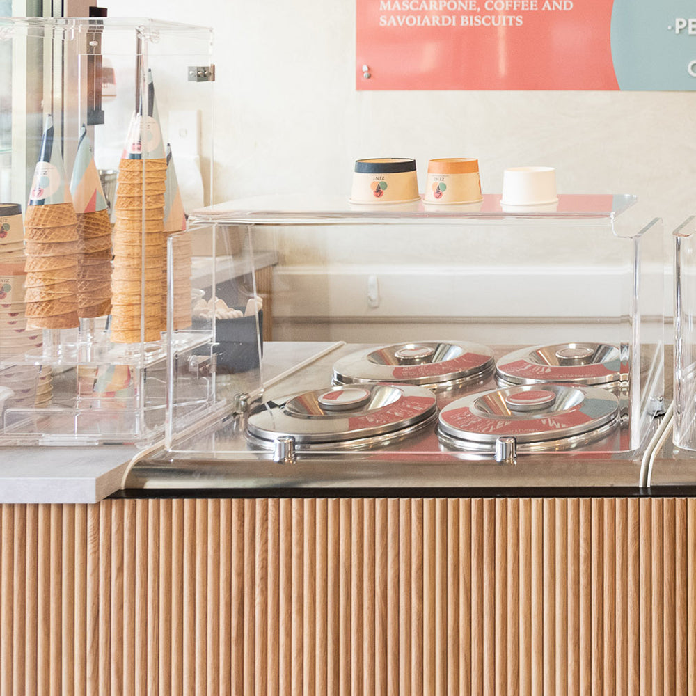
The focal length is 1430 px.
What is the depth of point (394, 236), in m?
1.701
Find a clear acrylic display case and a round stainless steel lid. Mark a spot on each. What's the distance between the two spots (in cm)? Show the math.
Clear acrylic display case: at (416, 313), depth ≈ 178.5 cm
Round stainless steel lid: at (343, 422), depth ≈ 159.7 cm
Gap in the image plane ≈ 15.5 cm
Depth gap = 178.5 - 159.7 = 18.8 cm
Distance = √(gap in the image plane² + depth gap²) = √(15.5² + 18.8²) = 24.4 cm
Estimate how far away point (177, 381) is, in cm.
162.0
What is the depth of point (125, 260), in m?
1.639
